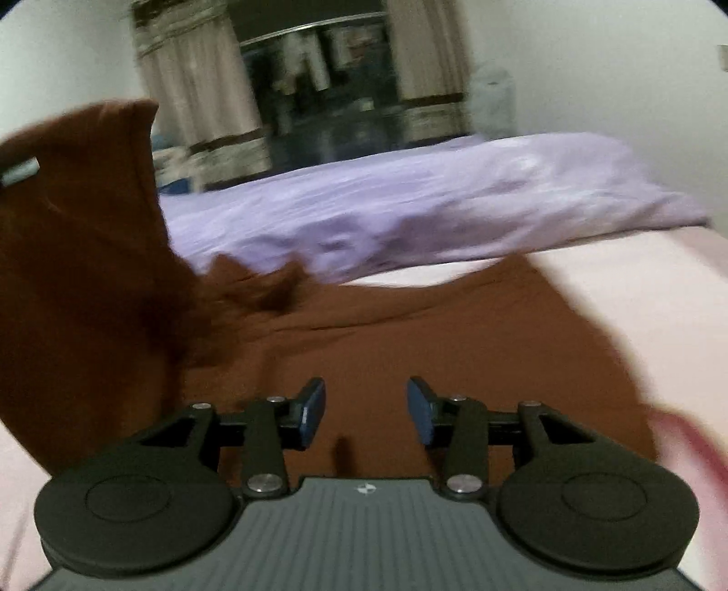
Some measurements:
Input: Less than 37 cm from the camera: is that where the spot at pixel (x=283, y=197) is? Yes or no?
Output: no
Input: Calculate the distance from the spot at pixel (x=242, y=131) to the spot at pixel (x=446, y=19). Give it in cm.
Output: Around 174.7 cm.
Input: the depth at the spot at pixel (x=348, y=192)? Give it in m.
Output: Depth: 0.615 m.
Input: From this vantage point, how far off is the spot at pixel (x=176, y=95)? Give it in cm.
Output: Close to 186.8 cm.
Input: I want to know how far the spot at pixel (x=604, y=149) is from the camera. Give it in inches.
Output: 23.7 in, roughly.
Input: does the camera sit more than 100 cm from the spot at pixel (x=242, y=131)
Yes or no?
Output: yes
